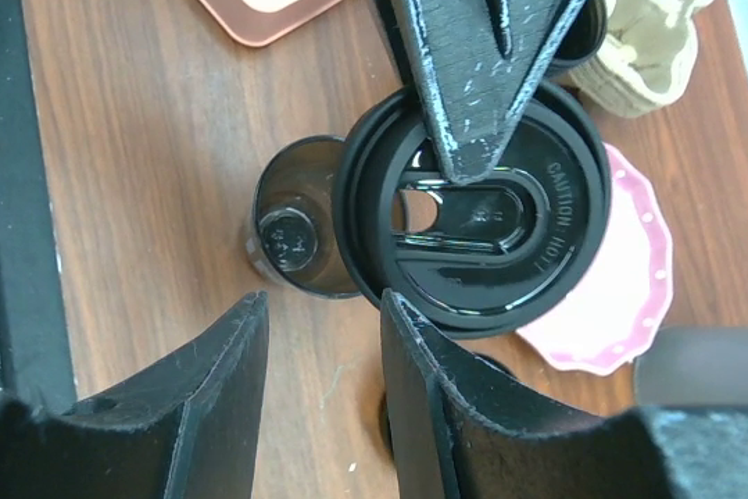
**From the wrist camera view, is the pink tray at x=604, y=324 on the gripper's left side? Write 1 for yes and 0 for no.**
0

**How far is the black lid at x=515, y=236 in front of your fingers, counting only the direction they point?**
About 0.9 inches.

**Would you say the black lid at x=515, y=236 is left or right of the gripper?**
Right.

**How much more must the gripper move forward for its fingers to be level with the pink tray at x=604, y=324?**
About 6.0 inches.

